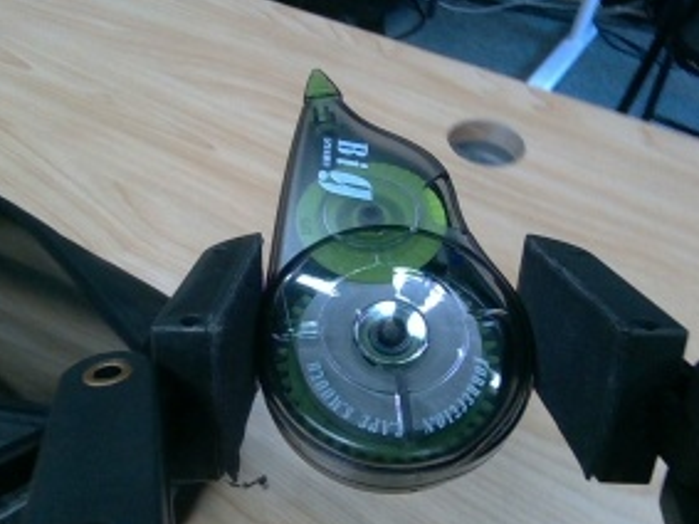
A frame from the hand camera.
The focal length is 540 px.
pixel (598, 18) distance to camera = 179.1 centimeters
viewer distance to the wooden table at (62, 95) = 36.9 centimeters
correction tape dispenser pixel = (376, 302)
